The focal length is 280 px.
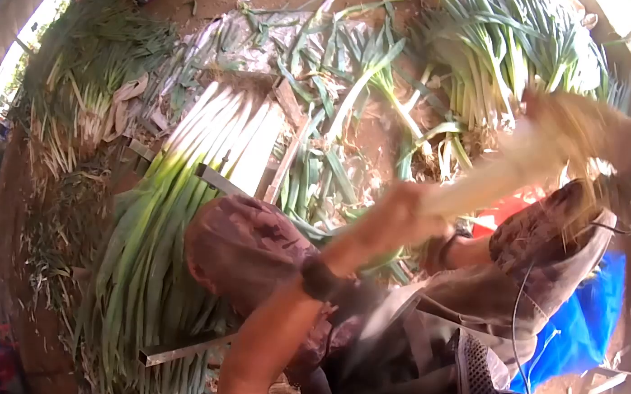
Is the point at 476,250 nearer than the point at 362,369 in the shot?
No

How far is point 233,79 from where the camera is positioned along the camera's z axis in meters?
0.687

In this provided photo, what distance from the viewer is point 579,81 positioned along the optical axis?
0.538 metres

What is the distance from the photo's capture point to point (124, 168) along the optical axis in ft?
4.103

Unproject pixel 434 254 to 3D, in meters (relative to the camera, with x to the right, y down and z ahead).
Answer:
(0.341, 0.168, 0.740)

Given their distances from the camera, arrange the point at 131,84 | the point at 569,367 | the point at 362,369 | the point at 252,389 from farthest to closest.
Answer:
1. the point at 131,84
2. the point at 569,367
3. the point at 362,369
4. the point at 252,389

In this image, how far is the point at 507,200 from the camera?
2.162 feet

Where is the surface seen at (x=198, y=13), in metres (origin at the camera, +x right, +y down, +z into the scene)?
(-0.892, -1.250, 1.504)

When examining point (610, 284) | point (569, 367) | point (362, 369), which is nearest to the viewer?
point (362, 369)

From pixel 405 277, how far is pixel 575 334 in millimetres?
567

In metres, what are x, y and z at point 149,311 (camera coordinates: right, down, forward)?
(-0.351, 0.221, 0.457)

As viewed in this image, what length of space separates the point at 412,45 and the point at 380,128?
458mm

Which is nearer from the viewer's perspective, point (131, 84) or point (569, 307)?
point (569, 307)

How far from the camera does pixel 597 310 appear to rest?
0.453m

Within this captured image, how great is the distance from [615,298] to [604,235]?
1.948 feet

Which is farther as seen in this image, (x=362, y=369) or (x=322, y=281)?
(x=362, y=369)

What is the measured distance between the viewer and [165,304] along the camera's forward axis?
47.9cm

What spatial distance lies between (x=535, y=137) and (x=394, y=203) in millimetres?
170

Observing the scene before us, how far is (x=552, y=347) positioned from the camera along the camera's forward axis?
1.544 ft

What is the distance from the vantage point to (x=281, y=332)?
290 mm

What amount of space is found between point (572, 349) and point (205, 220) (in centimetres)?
94.8

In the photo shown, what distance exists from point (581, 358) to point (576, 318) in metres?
0.140

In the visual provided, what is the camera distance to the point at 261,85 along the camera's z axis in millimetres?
643
